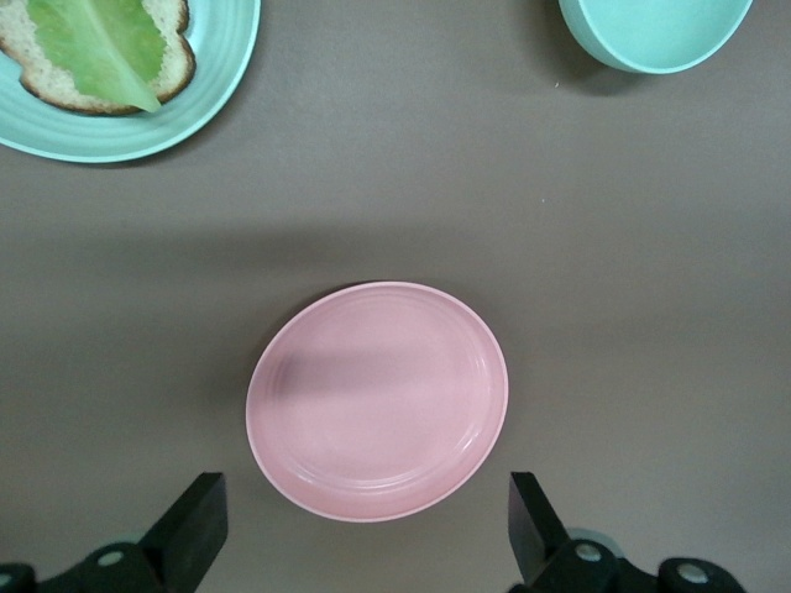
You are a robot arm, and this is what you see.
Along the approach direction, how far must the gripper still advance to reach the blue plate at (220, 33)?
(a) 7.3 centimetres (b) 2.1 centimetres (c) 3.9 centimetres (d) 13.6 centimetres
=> d
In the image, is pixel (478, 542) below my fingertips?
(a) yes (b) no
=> a
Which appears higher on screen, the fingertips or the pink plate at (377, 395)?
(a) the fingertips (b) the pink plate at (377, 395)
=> b
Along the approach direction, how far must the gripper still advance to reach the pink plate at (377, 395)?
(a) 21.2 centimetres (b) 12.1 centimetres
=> a
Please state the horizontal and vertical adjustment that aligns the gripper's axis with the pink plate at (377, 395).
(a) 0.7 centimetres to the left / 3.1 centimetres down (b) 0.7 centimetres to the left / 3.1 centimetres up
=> a
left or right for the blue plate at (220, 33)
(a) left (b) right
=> a
